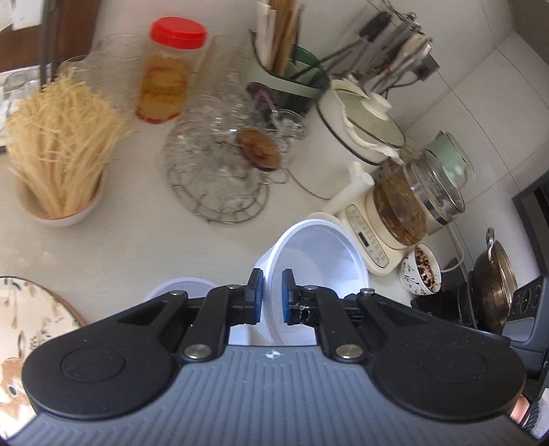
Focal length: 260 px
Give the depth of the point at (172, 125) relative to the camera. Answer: 41.0 cm
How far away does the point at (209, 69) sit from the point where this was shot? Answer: 37.2 cm
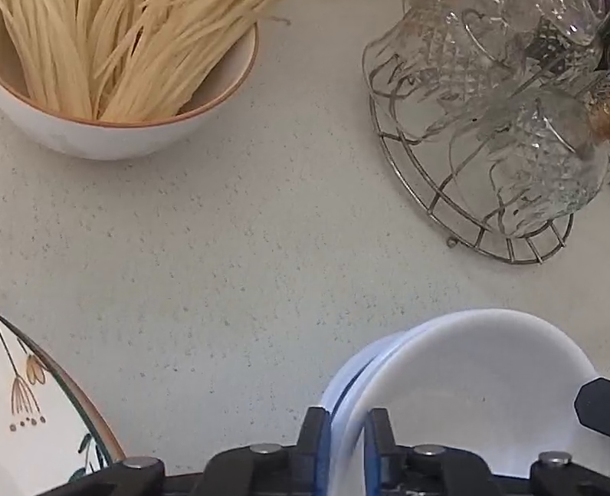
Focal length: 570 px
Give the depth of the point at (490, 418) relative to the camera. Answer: 20.3 cm
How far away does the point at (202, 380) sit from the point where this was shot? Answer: 22.9 cm
